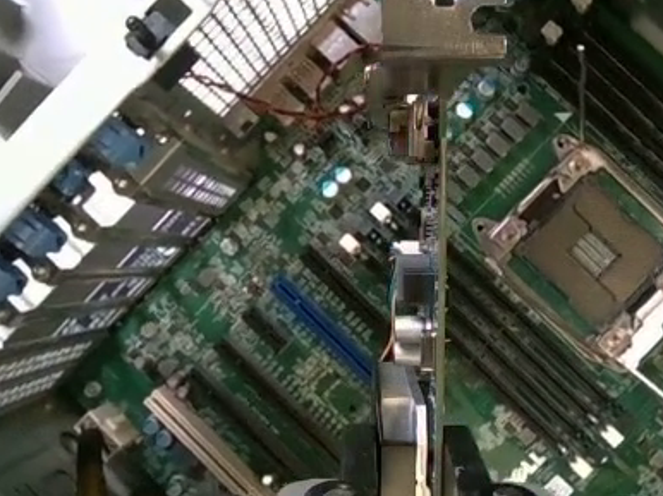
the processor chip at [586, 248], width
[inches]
2.3
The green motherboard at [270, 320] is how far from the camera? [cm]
33.3
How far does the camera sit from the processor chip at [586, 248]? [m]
0.320
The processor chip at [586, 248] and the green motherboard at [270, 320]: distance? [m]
0.156
